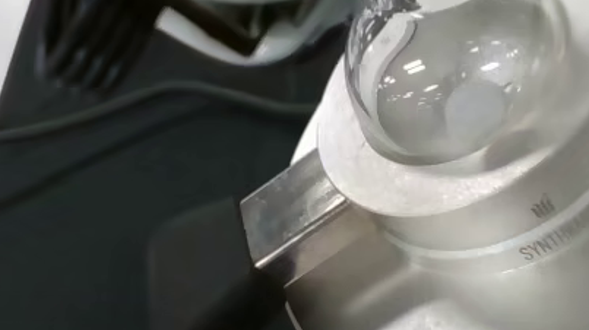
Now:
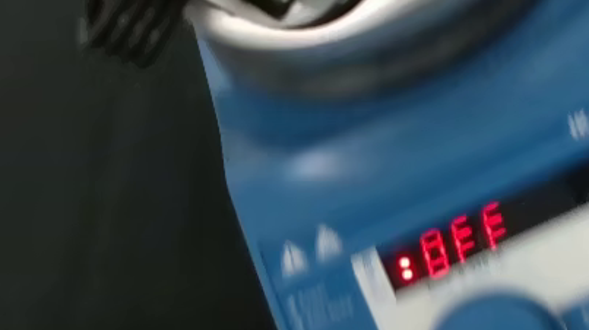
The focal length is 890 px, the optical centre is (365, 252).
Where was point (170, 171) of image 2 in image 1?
out of view
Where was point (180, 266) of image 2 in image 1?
out of view
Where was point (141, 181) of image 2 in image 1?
out of view
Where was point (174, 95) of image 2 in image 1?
out of view
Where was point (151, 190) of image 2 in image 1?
out of view
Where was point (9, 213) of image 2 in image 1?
out of view
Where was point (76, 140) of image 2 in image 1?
out of view
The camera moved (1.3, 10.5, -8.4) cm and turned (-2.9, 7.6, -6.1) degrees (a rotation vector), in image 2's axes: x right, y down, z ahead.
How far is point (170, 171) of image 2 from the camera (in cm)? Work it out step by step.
Match in image 1: out of view, so can't triangulate
Depth: about 38.8 cm
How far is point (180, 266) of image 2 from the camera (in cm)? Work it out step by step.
Match in image 1: out of view, so can't triangulate
Depth: about 35.8 cm
